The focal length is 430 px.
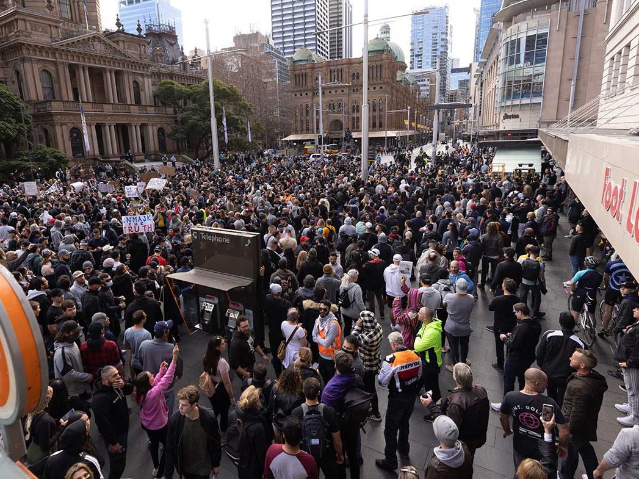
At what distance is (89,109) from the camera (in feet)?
137

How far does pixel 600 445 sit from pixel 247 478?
4485mm

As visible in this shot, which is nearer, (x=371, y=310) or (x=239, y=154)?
(x=371, y=310)

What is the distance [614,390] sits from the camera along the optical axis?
273 inches

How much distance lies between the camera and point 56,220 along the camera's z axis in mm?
11122

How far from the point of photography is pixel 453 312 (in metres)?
6.99

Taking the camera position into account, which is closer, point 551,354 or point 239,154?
point 551,354

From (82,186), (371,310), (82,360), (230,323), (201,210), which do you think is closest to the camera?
(82,360)

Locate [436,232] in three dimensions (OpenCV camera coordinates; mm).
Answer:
(3035, -190, 11604)

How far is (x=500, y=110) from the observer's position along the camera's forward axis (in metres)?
52.4

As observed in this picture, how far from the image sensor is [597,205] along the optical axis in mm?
6946

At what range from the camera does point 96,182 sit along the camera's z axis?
2784 centimetres

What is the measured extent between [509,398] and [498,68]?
190 feet

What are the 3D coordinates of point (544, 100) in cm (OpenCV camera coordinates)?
(2358, -1472, 4784)

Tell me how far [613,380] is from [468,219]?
6001 millimetres

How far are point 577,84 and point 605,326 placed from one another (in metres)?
47.3

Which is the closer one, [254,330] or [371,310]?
[254,330]

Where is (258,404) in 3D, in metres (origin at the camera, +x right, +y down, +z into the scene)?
(-0.60, 1.60, 4.10)

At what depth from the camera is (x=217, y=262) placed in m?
7.92

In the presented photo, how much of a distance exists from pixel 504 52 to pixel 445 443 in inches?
2186

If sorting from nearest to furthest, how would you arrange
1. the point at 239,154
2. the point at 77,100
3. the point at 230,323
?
the point at 230,323 → the point at 77,100 → the point at 239,154

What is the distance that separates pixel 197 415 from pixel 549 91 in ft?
174

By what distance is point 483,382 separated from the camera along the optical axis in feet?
23.4
